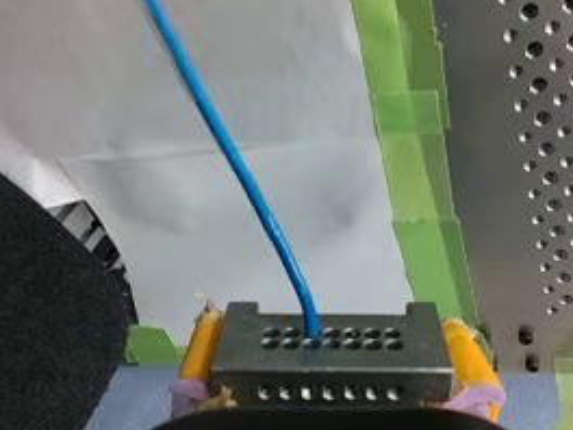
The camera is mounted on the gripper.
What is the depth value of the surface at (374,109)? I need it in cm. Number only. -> 38.1
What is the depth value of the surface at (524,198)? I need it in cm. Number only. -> 38.9
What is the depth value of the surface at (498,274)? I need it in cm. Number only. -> 43.3
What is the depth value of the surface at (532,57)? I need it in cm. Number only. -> 33.6
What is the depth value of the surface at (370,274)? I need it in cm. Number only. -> 46.8
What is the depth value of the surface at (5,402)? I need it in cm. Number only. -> 47.1
